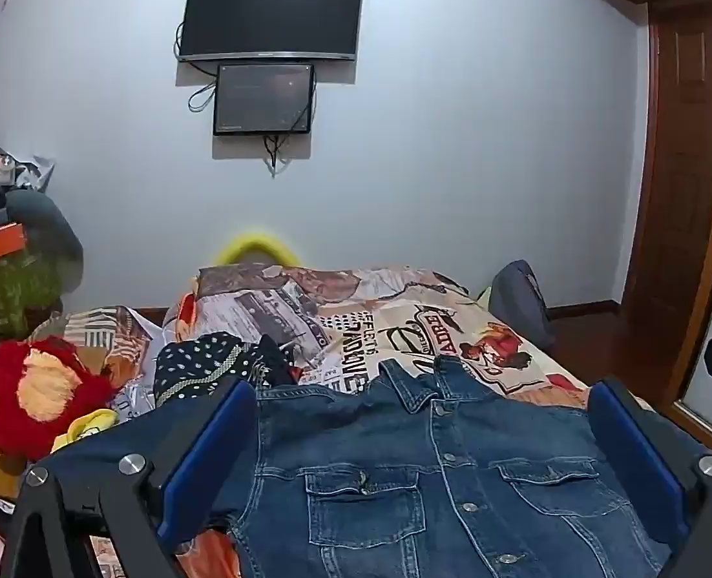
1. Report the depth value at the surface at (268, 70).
around 134 centimeters
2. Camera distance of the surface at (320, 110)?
around 150 centimeters
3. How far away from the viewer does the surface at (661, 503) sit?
around 6 centimeters
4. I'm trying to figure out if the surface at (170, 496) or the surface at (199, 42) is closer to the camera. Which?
the surface at (170, 496)
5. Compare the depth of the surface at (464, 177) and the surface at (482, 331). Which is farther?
the surface at (464, 177)
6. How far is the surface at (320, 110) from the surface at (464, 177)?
around 71 centimeters
